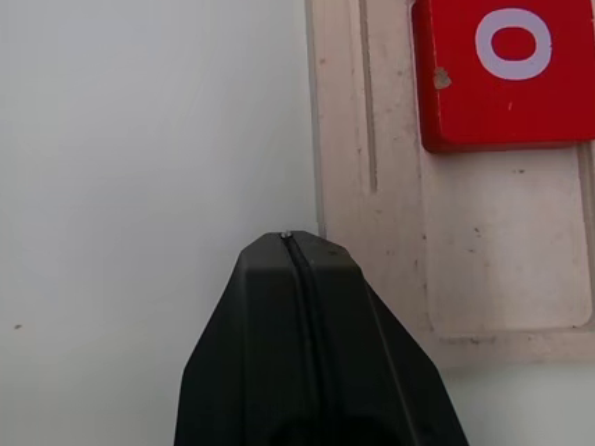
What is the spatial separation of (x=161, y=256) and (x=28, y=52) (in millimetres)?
51

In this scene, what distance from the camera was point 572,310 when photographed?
0.117m

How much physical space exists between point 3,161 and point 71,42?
0.029 meters

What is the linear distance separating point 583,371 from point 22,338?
11.3cm

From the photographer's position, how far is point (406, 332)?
74 mm

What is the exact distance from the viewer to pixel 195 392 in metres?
0.065

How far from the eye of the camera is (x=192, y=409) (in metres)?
0.063

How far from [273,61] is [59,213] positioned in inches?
2.11

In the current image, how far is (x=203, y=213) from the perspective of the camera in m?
0.109

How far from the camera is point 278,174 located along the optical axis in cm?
11.0

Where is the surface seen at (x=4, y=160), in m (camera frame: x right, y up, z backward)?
(-0.060, 0.013, -0.106)

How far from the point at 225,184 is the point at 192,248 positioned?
0.048 feet

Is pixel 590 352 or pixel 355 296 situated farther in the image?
pixel 590 352

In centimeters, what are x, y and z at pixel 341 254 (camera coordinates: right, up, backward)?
(0.6, -0.5, -8.4)

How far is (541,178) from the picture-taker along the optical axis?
0.382ft

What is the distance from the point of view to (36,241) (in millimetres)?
107

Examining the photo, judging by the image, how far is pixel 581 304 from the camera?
118mm

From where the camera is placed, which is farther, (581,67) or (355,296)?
(581,67)

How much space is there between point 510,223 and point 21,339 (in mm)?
102

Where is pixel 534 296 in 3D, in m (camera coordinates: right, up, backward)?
(0.047, -0.015, -0.116)

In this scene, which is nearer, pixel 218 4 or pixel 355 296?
pixel 355 296
